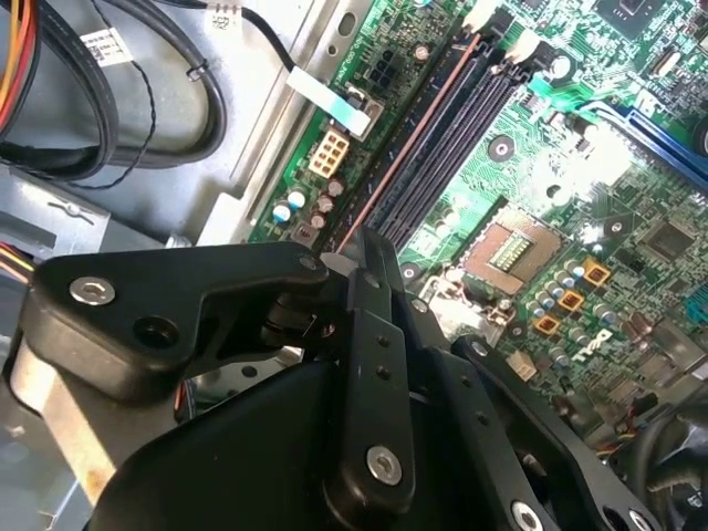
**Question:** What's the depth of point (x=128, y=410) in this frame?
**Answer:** approx. 65 millimeters

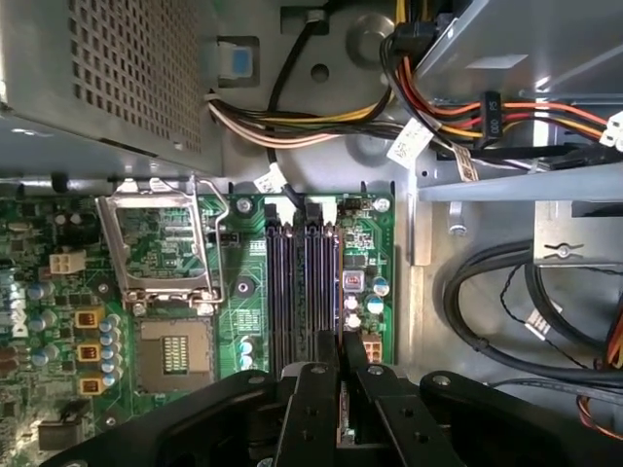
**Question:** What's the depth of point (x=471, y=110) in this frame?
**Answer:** approx. 177 millimeters

